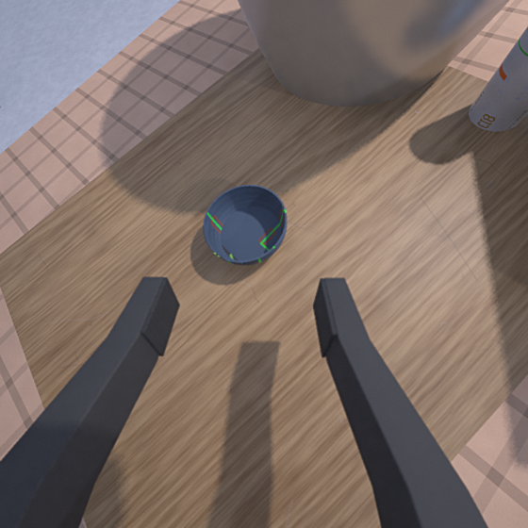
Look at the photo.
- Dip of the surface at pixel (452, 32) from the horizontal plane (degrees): 73
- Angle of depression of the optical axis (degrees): 69
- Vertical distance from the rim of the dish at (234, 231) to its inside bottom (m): 0.02
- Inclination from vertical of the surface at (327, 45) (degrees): 17
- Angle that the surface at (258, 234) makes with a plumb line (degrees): 90
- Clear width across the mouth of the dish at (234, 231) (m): 0.06
